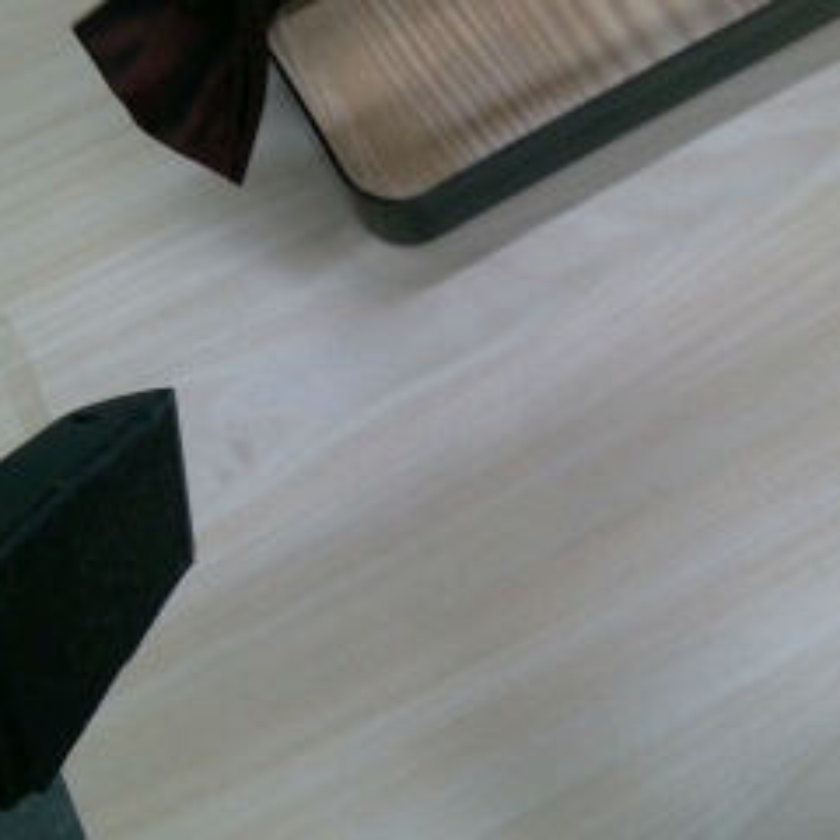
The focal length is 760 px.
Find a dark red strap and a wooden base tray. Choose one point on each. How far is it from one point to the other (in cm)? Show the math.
Dark red strap: at (180, 50), depth ~ 20.0 cm
Wooden base tray: at (463, 96), depth ~ 24.5 cm
Gap across the image ~ 7.4 cm
Depth gap = 24.5 - 20.0 = 4.5 cm
Total distance = sqrt(gap across the image**2 + depth gap**2) = sqrt(7.4**2 + 4.5**2) = 8.7 cm
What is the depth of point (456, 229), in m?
0.245
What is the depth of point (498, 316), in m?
0.238
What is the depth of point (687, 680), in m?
0.214
